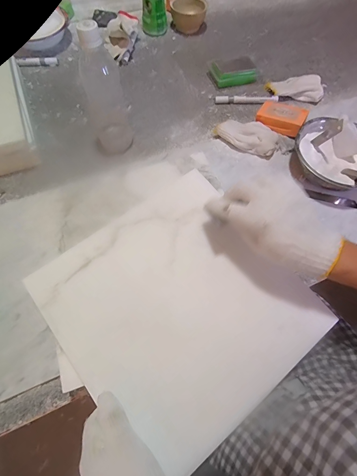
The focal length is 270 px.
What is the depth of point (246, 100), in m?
0.597
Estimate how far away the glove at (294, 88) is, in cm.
61.2
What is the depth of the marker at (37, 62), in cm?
64.8
